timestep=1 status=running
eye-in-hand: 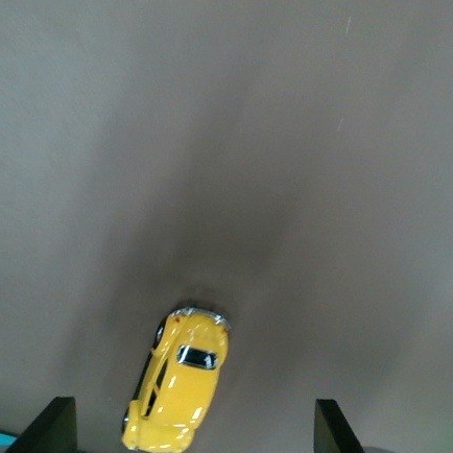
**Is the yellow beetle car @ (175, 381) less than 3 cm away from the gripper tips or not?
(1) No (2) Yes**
(1)

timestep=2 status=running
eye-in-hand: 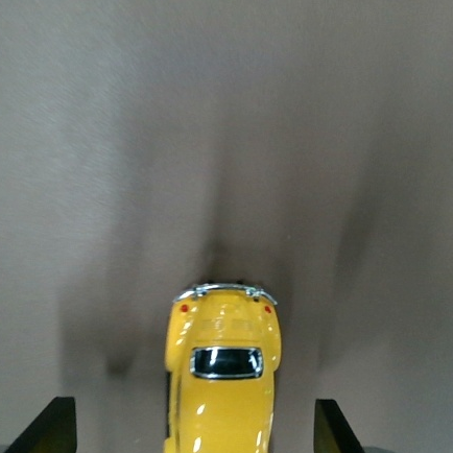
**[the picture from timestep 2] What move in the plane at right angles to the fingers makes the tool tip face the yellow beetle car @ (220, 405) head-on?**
Right: 1.0 cm, up: 1.6 cm

